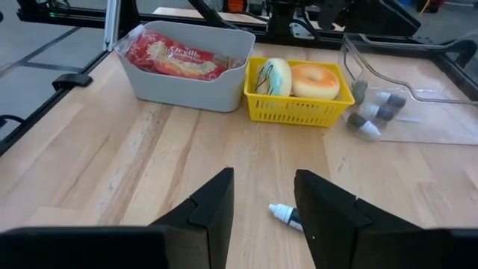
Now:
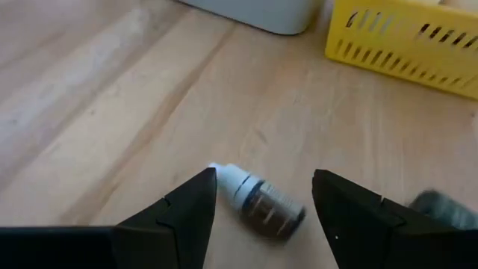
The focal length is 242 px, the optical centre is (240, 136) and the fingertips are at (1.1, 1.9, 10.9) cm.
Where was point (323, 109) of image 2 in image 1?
[255, 148]
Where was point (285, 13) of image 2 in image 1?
[225, 101]
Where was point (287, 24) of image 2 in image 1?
[228, 106]
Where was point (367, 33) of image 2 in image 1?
[266, 109]
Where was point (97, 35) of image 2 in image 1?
[128, 134]
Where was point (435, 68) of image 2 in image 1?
[301, 116]
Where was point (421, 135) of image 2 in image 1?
[300, 150]
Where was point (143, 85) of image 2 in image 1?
[164, 157]
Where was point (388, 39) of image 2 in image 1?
[275, 109]
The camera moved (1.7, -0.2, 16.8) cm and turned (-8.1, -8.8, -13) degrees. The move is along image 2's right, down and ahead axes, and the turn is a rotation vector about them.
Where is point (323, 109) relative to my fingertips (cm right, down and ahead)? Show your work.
Match in image 1: (255, 148)
Lens distortion: small
With the camera's turn undone = (255, 148) rotated by (8.1, 8.8, 13) degrees = (294, 121)
Parallax in x = 294 - 323 = -29 px
Pixels from centre = 294 - 240 = 54 px
Depth = (focal length * move right - pixels from centre * move ahead) / parallax = (242 * 1.7 - 54 * 16.8) / (-29) = (411.4 - 907.2) / (-29) = -495.8 / (-29) = 17.1 cm
Right of the camera = (x - centre x) * depth / focal length = (323 - 240) * 17.1 / 242 = 5.9 cm
Down from the camera = (y - centre y) * depth / focal length = (109 - 136) * 17.1 / 242 = -1.9 cm
From the fingertips = (right, down, depth) - fingertips = (5.9, -1.9, 17.1) - (1.1, 1.9, 10.9) = (4.8, -3.8, 6.2) cm
If I closed now, would that point be between the fingertips? no
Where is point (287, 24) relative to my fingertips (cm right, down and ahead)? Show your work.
Match in image 1: (228, 106)
Lens distortion: small
With the camera's turn undone = (228, 106) rotated by (8.1, 8.8, 13) degrees = (277, 73)
Parallax in y = 73 - 24 = 49 px
Pixels from centre = 73 - 136 = -63 px
Depth = (focal length * move down - pixels from centre * move ahead) / parallax = (242 * (-0.2) - (-63) * 16.8) / 49 = (-48.4 - (-1058.4)) / 49 = 1010 / 49 = 20.6 cm
Right of the camera = (x - centre x) * depth / focal length = (287 - 240) * 20.6 / 242 = 4.0 cm
Down from the camera = (y - centre y) * depth / focal length = (24 - 136) * 20.6 / 242 = -9.5 cm
From the fingertips = (right, down, depth) - fingertips = (4.0, -9.5, 20.6) - (1.1, 1.9, 10.9) = (2.9, -11.4, 9.7) cm
If I closed now, would that point be between the fingertips? no
